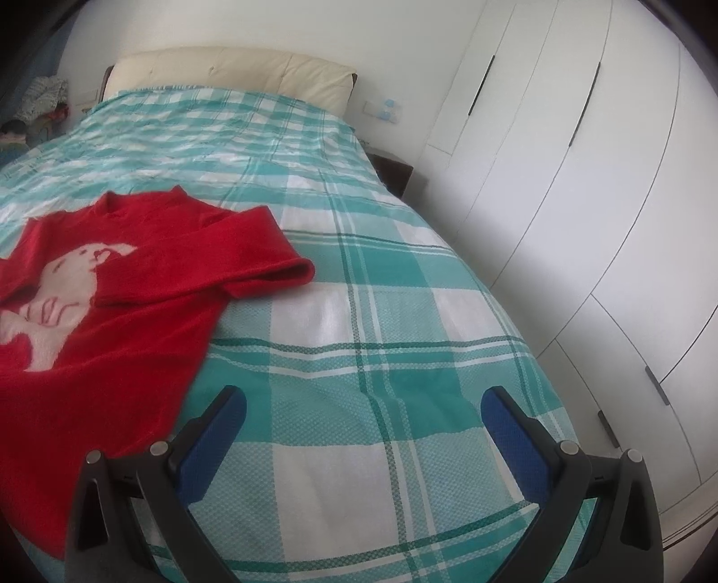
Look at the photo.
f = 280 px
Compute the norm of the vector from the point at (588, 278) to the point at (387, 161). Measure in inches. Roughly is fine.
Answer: 47
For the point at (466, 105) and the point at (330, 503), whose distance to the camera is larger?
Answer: point at (466, 105)
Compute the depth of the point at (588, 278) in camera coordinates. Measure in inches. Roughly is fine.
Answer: 28
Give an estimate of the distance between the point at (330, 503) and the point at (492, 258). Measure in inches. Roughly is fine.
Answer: 49
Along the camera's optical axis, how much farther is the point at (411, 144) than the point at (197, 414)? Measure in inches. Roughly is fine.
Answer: 62
